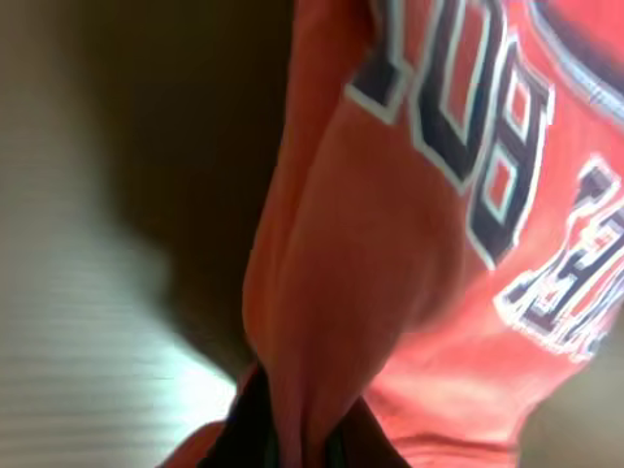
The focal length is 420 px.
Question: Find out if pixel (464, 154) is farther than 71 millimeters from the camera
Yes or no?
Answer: yes

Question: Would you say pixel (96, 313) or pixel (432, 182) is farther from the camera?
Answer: pixel (432, 182)

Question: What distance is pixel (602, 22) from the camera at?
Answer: 175 millimeters

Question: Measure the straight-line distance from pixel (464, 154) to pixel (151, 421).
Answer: 163 millimeters

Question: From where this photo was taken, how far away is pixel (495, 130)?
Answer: 177 millimeters

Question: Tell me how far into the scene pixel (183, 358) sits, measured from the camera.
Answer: 158 millimeters

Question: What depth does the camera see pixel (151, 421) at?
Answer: 160 millimeters

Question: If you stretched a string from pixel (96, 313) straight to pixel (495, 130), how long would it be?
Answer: 170 millimeters

